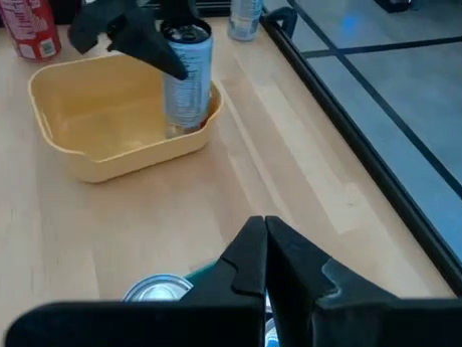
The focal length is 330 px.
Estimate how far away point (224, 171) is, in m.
0.44
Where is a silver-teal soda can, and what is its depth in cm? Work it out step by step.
Location: (241, 21)
Endpoints: (229, 18), (258, 21)
Apparent span = sqrt((258 - 229)^2 + (21 - 18)^2) = 29 px
Actual span ≈ 5.4 cm
Distance from the camera = focal length * actual span / apparent span = 330 * 5.4 / 29 = 61.4 cm
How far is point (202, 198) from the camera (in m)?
0.41
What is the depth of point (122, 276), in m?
0.34
